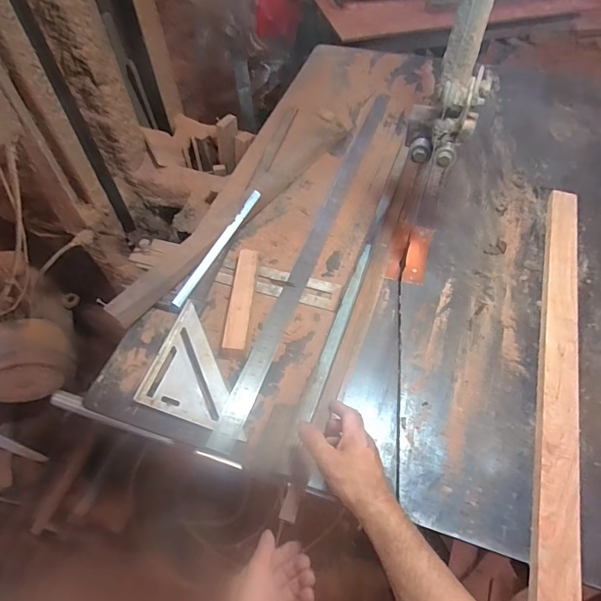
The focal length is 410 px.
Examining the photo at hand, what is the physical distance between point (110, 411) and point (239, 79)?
772mm

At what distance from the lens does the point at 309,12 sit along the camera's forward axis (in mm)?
1669

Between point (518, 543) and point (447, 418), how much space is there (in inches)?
6.87

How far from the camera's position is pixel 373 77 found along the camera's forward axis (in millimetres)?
1210

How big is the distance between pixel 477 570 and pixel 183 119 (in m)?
1.466

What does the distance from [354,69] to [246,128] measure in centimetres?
41.0

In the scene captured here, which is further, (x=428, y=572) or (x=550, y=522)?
(x=550, y=522)

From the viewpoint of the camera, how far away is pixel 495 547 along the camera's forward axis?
52.4cm

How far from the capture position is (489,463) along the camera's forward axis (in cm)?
58.8

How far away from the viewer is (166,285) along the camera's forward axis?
745 millimetres

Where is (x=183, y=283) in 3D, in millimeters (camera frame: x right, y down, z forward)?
(-216, -31, 762)

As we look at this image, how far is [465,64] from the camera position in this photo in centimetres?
66.7

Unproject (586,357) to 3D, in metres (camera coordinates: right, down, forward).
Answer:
(0.469, 0.093, 0.677)

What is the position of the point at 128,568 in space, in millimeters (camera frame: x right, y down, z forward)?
(-511, 794, 1225)

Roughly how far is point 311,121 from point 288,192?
0.903ft

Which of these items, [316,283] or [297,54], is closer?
[316,283]

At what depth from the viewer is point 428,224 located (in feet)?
2.817

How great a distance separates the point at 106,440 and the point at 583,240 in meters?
1.341

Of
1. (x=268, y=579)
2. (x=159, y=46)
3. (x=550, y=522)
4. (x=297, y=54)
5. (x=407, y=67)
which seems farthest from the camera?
(x=297, y=54)

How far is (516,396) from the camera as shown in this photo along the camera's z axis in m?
0.642

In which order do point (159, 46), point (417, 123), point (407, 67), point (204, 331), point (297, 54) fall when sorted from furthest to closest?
point (297, 54)
point (407, 67)
point (159, 46)
point (204, 331)
point (417, 123)

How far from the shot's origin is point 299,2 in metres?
1.620

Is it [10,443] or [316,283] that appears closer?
[316,283]
